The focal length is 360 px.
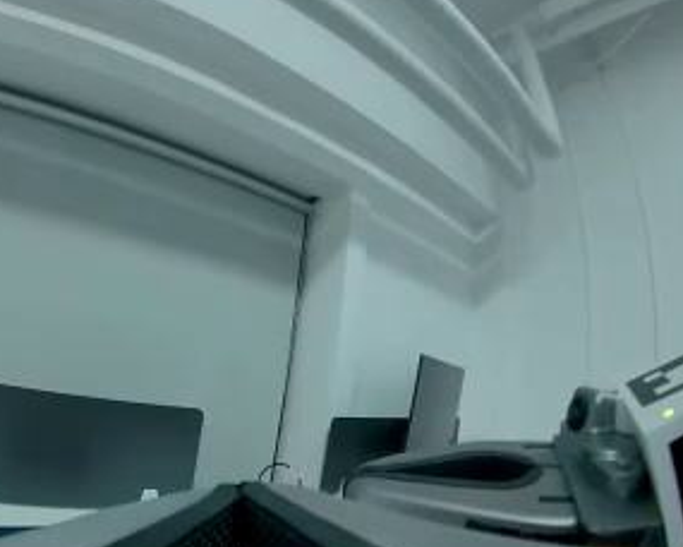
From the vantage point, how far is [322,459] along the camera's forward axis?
105.4 centimetres

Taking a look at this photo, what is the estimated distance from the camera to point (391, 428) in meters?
1.233

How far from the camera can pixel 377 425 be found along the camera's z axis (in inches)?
46.43

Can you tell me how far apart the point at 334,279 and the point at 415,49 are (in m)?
1.281

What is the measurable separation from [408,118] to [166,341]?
131.3 centimetres

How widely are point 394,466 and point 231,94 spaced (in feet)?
3.859

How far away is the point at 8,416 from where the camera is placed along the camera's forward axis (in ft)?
1.529

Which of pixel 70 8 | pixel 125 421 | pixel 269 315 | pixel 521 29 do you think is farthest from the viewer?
pixel 521 29

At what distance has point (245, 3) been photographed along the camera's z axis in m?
1.014

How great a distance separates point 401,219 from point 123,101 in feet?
3.804

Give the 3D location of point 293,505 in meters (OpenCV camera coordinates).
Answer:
(-0.011, 0.063, 0.087)

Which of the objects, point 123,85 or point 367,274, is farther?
point 367,274

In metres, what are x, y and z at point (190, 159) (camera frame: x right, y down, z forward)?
(-0.483, -0.389, 1.104)

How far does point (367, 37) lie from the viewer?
969mm

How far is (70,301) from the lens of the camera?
31.52 inches

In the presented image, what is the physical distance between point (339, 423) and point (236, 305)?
0.509 m

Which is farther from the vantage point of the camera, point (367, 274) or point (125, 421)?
point (367, 274)

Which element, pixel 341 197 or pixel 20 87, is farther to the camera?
pixel 341 197

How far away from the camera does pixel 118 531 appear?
0.060m

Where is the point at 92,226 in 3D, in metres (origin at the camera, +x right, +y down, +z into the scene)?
(-0.700, -0.150, 0.872)

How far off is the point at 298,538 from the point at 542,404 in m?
1.965

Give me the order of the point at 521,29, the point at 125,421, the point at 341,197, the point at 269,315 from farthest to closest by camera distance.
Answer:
the point at 521,29, the point at 341,197, the point at 269,315, the point at 125,421

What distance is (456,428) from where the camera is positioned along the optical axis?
5.260ft
